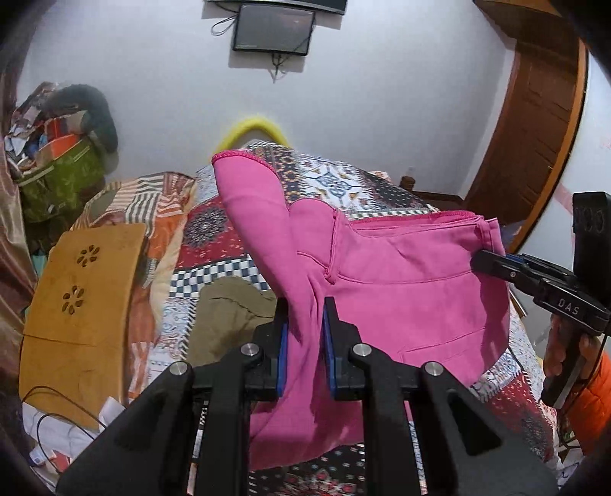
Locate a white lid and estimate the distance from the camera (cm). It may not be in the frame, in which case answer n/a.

n/a

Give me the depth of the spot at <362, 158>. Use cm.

158.8 cm

